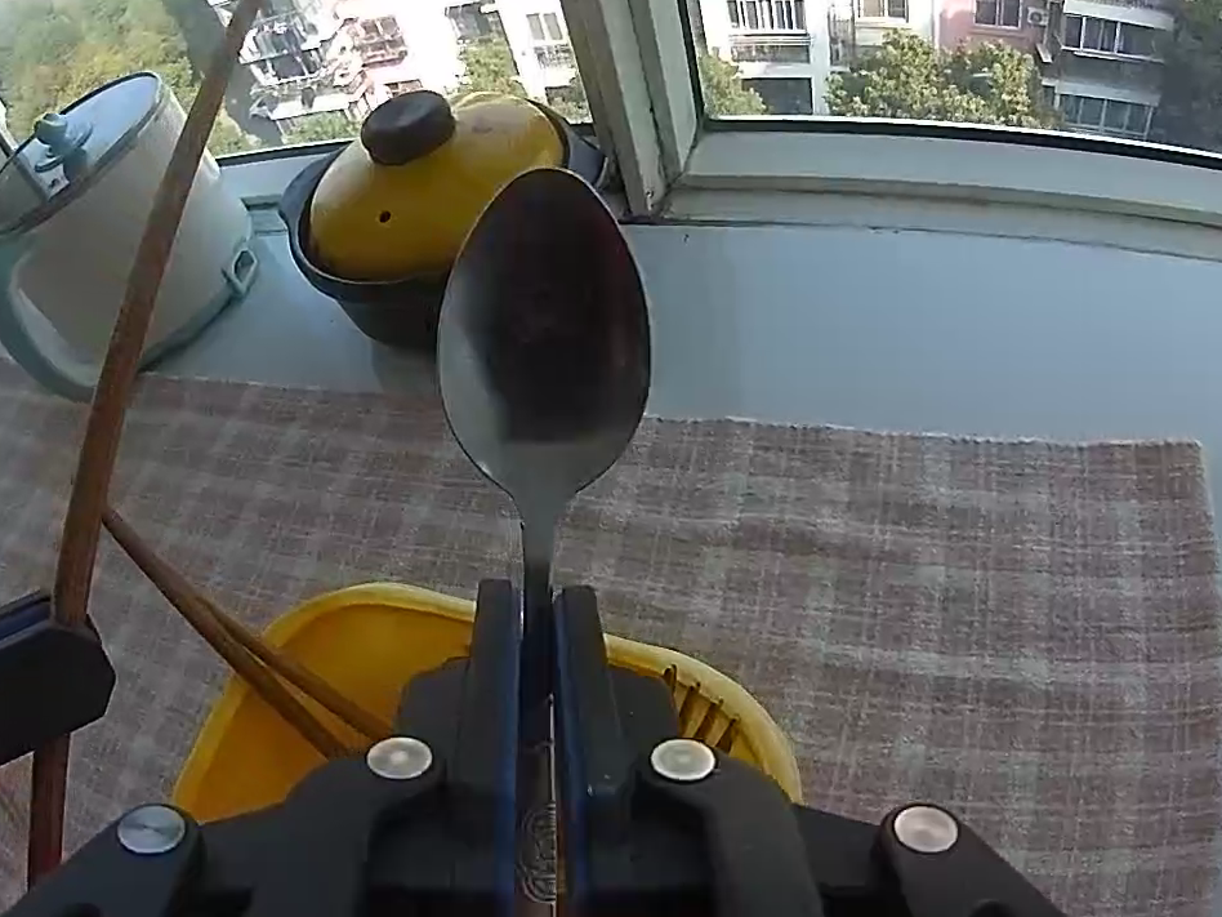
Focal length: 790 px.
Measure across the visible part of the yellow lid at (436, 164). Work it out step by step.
Real size ≈ 13.8 cm
Endpoints: (325, 268), (509, 98)
Apparent size = √((509 − 325)² + (268 − 98)²) = 251 px
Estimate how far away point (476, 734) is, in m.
0.085
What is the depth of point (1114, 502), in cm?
28.0
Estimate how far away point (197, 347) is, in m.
0.523
